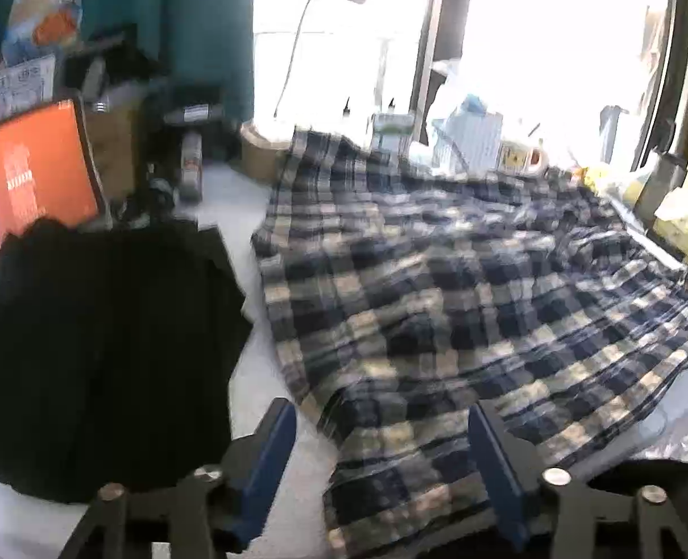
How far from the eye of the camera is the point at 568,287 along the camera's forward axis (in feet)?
0.871

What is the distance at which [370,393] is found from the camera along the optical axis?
0.570 ft

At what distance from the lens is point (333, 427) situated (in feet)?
0.548

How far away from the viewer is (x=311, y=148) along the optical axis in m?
0.448

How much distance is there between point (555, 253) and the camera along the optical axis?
294 millimetres

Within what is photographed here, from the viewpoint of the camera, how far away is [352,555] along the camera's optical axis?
0.114 metres

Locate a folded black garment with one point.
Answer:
[78, 351]

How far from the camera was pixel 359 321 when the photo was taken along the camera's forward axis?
22.3 cm

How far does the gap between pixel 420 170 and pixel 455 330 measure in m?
0.329

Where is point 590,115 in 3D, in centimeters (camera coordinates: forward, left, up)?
(164.9, -152.3, 112.4)

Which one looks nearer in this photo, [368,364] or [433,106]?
[368,364]

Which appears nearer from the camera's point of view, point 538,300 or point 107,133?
point 538,300

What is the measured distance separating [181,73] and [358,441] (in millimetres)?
562

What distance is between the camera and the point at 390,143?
0.503 meters

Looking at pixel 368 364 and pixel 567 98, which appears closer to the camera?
pixel 368 364

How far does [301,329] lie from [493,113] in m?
0.522

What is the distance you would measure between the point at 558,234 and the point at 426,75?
43.9 centimetres

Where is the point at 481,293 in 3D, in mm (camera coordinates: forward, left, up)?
(239, -99, -9)
